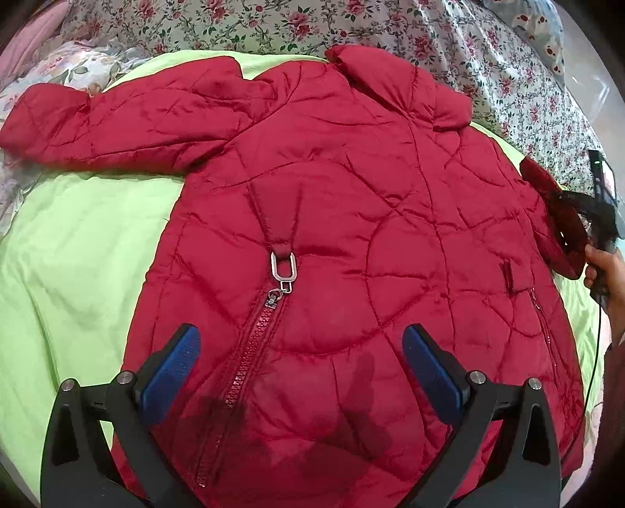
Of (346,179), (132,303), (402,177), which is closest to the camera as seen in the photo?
(132,303)

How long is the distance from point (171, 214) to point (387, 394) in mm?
201

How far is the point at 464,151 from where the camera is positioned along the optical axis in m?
0.275

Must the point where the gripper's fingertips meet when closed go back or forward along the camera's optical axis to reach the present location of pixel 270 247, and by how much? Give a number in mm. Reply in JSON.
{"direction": "forward", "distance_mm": 28}

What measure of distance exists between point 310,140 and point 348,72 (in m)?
0.160

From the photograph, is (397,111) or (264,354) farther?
(397,111)

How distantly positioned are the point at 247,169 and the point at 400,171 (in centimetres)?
15.1

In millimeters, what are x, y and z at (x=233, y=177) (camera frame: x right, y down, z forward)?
(-55, -62, 182)

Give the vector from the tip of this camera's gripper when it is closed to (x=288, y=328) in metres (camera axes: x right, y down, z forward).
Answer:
(-0.007, 0.010, 0.012)

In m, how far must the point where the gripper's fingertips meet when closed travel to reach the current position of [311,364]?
0.030

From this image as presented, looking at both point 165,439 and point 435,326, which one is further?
point 435,326

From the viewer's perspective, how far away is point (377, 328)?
0.486ft

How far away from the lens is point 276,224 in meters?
0.163

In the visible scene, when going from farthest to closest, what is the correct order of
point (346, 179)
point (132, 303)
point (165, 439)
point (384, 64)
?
point (384, 64), point (346, 179), point (132, 303), point (165, 439)

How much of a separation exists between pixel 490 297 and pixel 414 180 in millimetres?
145

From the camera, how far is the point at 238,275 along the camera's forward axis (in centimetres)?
14.8

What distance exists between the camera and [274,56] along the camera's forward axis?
0.285 meters

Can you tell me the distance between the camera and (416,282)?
0.555ft

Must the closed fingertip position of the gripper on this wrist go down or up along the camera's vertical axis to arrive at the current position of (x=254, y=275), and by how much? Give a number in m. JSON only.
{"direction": "up", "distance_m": 0.022}

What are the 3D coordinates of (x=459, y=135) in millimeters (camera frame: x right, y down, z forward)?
(256, -195, 291)

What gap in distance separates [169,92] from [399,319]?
1.018 feet

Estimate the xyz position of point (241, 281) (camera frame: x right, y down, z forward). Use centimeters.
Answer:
(-3.7, 1.7, 14.7)

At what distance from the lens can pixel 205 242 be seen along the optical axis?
151 mm

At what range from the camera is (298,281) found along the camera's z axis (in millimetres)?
156

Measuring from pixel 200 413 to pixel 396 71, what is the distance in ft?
1.423

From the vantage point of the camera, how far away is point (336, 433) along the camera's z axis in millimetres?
113

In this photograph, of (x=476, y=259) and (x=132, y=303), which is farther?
(x=476, y=259)
